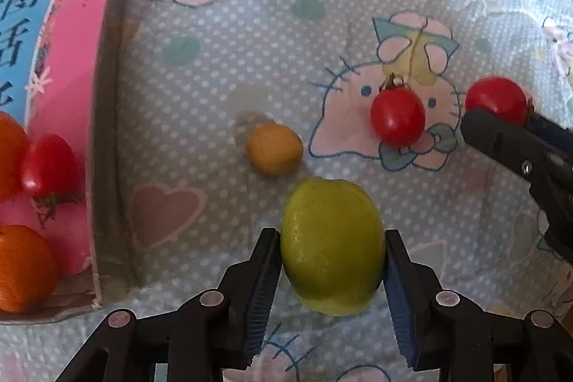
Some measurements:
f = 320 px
What's the small yellow-orange fruit at (273, 149)'s width?
2.6 centimetres

The dark-walled box and the cartoon-cat bedsheet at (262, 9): which one is nearer to the camera?
A: the cartoon-cat bedsheet
B: the dark-walled box
B: the dark-walled box

distance from camera to the green round fruit at (331, 247)?
A: 9.8 centimetres
B: 5.9 centimetres
C: 16.5 centimetres
A: 9.8 centimetres

